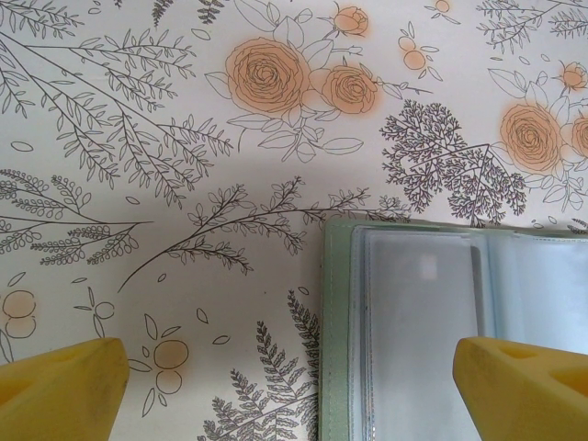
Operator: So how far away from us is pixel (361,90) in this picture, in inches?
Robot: ~7.0 in
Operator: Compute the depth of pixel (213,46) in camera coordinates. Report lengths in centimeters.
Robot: ~16.7 cm
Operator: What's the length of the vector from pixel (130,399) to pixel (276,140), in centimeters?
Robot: ~12.0 cm
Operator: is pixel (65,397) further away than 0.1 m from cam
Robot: no
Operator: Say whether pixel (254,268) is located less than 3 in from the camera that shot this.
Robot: no
